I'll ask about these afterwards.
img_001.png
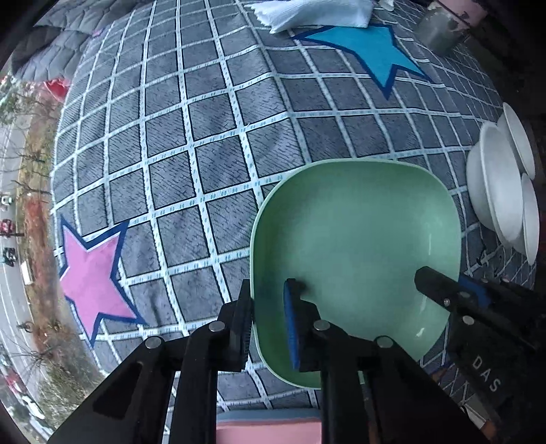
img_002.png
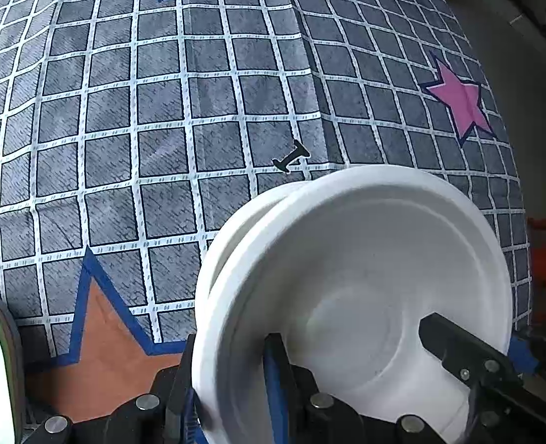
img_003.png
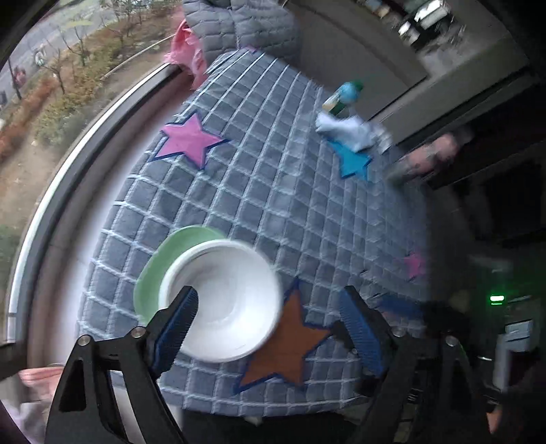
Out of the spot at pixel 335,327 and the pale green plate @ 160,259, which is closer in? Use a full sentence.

Between the spot at pixel 335,327 and the pale green plate @ 160,259, the one more in the foreground is the pale green plate @ 160,259.

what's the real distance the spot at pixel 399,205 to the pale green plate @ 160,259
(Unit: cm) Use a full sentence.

The pale green plate @ 160,259 lies at a distance from the spot at pixel 399,205 of about 50.4 centimetres.

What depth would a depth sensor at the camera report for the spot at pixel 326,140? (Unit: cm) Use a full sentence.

In this image, the depth of the spot at pixel 326,140 is roughly 37.7 centimetres.

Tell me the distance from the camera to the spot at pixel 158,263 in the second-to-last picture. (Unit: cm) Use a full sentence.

Along the camera's viewing axis, the spot at pixel 158,263 in the second-to-last picture is 16.9 centimetres out.

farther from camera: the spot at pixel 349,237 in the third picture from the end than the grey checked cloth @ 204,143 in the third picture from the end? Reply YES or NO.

NO

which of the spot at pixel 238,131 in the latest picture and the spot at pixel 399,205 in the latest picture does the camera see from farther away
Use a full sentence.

Of the spot at pixel 238,131 in the latest picture and the spot at pixel 399,205 in the latest picture, the one with the larger depth is the spot at pixel 399,205 in the latest picture.

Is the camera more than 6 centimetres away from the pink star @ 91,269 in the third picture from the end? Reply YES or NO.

YES

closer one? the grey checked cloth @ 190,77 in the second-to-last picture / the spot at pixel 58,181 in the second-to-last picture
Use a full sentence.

Of the grey checked cloth @ 190,77 in the second-to-last picture and the spot at pixel 58,181 in the second-to-last picture, the one in front from the camera's view is the spot at pixel 58,181 in the second-to-last picture.

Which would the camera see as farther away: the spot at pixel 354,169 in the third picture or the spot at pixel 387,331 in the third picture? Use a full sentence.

Comparing the spot at pixel 387,331 in the third picture and the spot at pixel 354,169 in the third picture, the more distant object is the spot at pixel 354,169 in the third picture.

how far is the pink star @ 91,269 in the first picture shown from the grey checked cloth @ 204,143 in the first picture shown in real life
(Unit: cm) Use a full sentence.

The pink star @ 91,269 in the first picture shown lies at a distance from the grey checked cloth @ 204,143 in the first picture shown of about 14.7 centimetres.

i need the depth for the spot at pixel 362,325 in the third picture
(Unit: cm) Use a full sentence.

The range from the camera to the spot at pixel 362,325 in the third picture is 8.2 centimetres.

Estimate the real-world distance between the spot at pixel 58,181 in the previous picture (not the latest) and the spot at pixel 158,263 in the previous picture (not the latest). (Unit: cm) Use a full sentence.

The vector from the spot at pixel 58,181 in the previous picture (not the latest) to the spot at pixel 158,263 in the previous picture (not the latest) has a length of 8.6 centimetres.

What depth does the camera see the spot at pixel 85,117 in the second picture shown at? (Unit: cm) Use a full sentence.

The spot at pixel 85,117 in the second picture shown is at a depth of 16.8 centimetres.

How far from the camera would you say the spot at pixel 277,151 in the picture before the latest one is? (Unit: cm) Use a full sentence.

The spot at pixel 277,151 in the picture before the latest one lies at roughly 19.8 centimetres from the camera.

